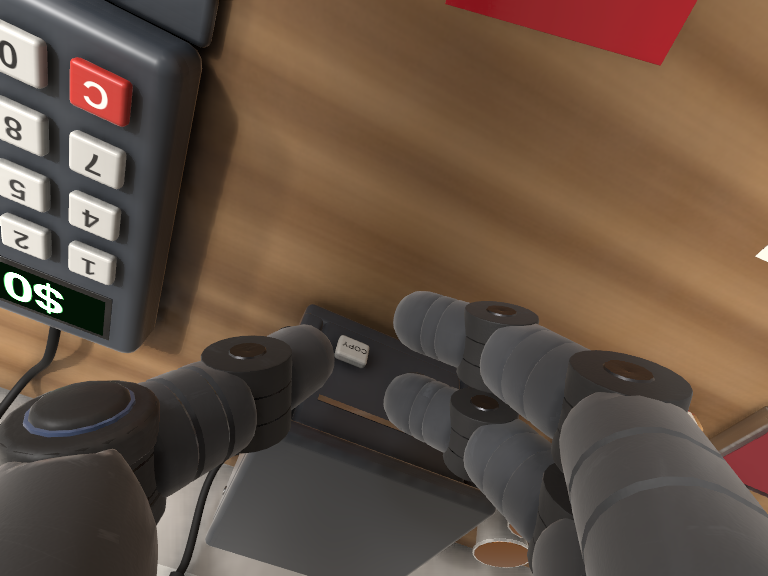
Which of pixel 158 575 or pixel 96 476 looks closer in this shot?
pixel 96 476

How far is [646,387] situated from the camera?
0.086 m

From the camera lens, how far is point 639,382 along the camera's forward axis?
3.44 inches

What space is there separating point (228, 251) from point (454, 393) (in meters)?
0.158

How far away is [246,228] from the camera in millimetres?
232

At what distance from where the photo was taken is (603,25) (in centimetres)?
16.2

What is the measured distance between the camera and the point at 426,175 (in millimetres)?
204

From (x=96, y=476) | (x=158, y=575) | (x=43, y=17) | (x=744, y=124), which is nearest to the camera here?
(x=96, y=476)

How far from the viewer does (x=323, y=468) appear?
0.184 m

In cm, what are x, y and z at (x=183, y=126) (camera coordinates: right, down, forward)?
(-8.6, -6.9, 18.7)

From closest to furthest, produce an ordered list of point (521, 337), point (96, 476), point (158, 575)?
1. point (96, 476)
2. point (521, 337)
3. point (158, 575)

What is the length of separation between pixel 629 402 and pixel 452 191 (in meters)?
0.146

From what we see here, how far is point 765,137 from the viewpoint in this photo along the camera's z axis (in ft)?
0.587

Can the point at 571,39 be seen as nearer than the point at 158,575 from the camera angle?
Yes

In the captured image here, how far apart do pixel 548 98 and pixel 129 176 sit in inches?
7.03

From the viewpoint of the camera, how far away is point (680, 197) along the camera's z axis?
19.7cm

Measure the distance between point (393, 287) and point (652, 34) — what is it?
156 mm

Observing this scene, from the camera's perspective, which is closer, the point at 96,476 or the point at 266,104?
the point at 96,476

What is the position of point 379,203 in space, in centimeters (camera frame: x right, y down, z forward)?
(-0.2, -4.1, 21.5)

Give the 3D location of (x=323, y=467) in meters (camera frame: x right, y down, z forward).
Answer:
(-0.025, 0.075, 0.183)

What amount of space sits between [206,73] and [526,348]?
0.174 metres

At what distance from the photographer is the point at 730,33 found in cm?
16.0

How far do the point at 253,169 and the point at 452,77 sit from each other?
0.331 ft
